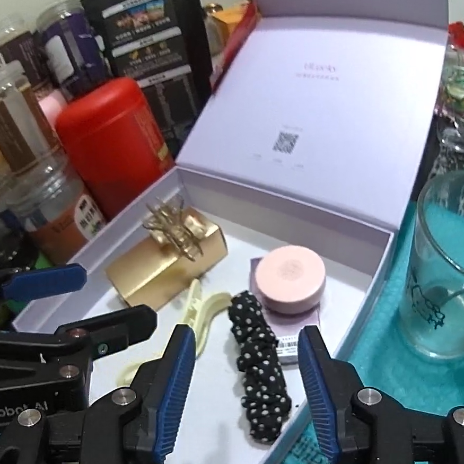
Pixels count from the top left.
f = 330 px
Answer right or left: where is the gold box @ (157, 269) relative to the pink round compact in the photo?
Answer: left
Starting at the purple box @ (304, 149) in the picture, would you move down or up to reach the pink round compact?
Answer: down
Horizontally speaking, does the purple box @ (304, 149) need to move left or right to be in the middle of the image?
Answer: left
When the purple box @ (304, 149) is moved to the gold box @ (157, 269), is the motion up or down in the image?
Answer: down
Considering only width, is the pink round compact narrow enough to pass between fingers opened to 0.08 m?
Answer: yes
